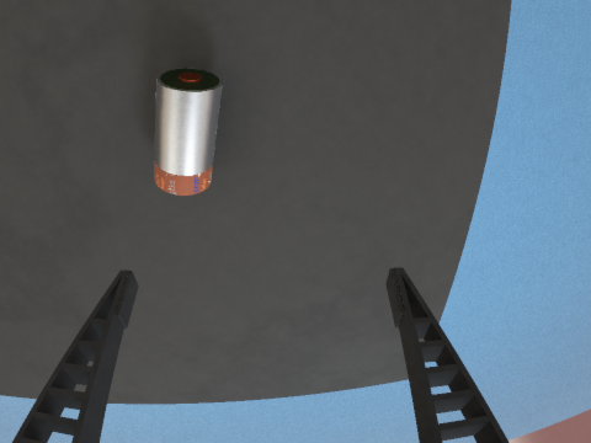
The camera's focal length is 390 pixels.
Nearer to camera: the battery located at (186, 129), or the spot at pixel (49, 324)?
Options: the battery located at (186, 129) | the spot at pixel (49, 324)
the battery located at (186, 129)

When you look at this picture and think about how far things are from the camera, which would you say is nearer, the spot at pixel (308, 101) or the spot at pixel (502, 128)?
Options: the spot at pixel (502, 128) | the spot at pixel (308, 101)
the spot at pixel (308, 101)

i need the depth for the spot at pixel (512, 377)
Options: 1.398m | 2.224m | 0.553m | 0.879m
2.224m

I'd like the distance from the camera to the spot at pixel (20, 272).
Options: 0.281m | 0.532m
0.281m

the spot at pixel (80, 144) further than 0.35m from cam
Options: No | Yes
No

